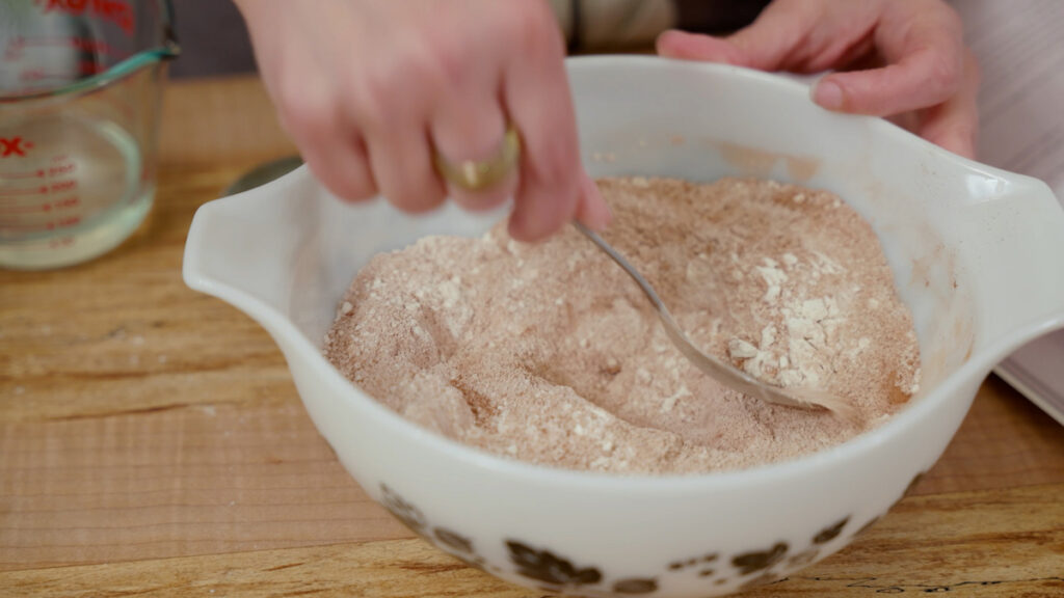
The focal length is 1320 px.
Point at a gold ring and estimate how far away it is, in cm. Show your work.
Position in the image: (484, 167)
Endpoints: (446, 180), (521, 151)
Size in pixels = √((521 − 446)² + (180 − 151)²) = 80 px
Actual size ≈ 2.1 cm
Depth = focal length × actual size / size in pixels = 1320 × 2.1 / 80 = 34.6 cm
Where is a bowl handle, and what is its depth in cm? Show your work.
Position in the image: (249, 243)
Endpoints: (208, 294), (308, 170)
Size in pixels = √((308 − 208)² + (294 − 170)²) = 159 px
Actual size ≈ 4.8 cm
Depth = focal length × actual size / size in pixels = 1320 × 4.8 / 159 = 39.8 cm
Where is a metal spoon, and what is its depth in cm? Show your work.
Position in the image: (717, 364)
Endpoints: (573, 223), (851, 417)
Size in pixels = √((851 − 573)² + (417 − 223)²) = 339 px
Actual size ≈ 11.0 cm
Depth = focal length × actual size / size in pixels = 1320 × 11.0 / 339 = 42.8 cm
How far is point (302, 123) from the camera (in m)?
0.34
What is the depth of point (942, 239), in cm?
43.8
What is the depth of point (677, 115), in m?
0.50
